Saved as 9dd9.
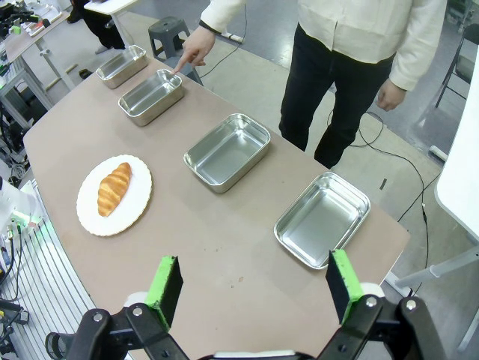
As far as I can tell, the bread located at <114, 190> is 60.2 cm from the camera.
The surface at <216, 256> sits 54.0 cm from the camera.
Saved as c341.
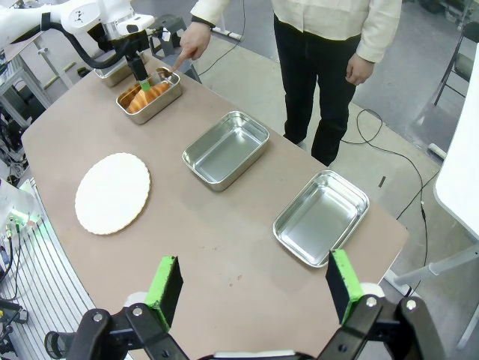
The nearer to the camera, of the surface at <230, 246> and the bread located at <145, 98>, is the surface at <230, 246>.
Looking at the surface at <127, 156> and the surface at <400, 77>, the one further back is the surface at <400, 77>.
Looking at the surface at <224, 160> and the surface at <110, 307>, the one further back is the surface at <224, 160>.
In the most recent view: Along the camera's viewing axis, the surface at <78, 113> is 81.3 cm out.
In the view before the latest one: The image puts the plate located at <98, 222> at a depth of 59.9 cm.
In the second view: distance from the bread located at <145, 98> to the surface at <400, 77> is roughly 212.0 cm
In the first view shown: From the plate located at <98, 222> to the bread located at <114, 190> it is 9.1 cm.
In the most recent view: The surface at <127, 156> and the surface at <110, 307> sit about 37.9 cm from each other.
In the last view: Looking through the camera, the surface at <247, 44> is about 225.8 cm away.
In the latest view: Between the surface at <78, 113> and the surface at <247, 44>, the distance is 188.8 cm.
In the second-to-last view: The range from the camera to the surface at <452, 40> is 213.8 cm.
